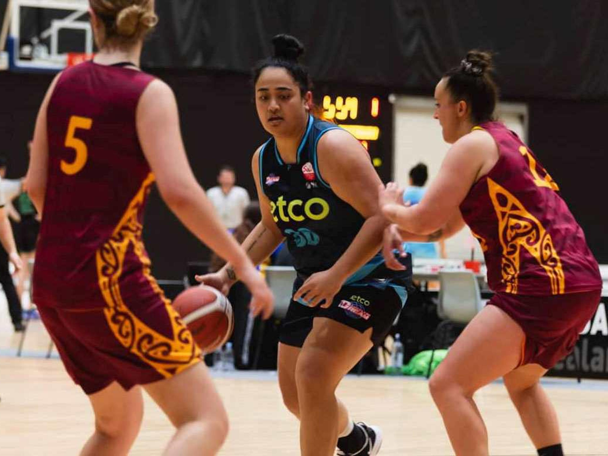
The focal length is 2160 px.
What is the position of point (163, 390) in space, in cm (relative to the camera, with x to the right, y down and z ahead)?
(-39, 45, 595)

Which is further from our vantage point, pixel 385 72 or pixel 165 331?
pixel 385 72

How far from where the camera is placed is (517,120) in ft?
118

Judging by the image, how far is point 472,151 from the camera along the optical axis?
7.74m

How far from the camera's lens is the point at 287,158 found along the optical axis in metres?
8.84

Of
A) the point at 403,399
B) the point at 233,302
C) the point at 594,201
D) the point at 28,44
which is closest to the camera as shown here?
the point at 403,399

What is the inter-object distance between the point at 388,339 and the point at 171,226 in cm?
902

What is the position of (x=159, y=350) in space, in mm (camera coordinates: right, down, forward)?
(-395, 334, 5897)

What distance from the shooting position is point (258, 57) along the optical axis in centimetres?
3136

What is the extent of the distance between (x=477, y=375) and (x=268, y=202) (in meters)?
1.70

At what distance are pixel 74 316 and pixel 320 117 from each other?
4.28 metres

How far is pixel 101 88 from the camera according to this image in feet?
19.6

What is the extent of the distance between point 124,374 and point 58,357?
616 inches

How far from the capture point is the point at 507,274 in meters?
7.91

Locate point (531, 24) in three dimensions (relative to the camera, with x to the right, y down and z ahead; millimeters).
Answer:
(3523, -3149, 33389)

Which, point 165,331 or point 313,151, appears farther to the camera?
point 313,151

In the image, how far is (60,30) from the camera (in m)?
30.4

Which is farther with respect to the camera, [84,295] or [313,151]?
[313,151]

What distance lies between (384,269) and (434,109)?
2762 cm

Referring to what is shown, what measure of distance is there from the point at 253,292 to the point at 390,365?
49.3 ft

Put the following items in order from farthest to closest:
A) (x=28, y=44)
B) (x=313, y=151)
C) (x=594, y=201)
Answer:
1. (x=594, y=201)
2. (x=28, y=44)
3. (x=313, y=151)

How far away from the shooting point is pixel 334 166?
8.46 meters

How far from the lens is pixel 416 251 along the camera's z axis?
71.1 feet
